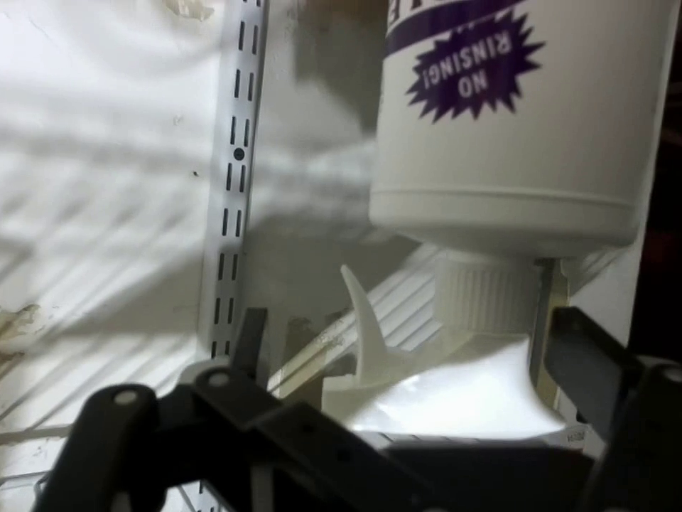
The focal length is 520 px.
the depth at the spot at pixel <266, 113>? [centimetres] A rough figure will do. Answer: around 38 cm
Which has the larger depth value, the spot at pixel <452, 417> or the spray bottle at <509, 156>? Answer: the spot at pixel <452, 417>
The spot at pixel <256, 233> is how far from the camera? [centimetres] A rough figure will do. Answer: around 39 cm
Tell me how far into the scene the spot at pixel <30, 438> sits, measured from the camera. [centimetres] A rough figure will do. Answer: around 32 cm
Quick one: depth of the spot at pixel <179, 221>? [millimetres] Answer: around 354 mm
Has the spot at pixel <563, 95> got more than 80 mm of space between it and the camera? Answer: yep
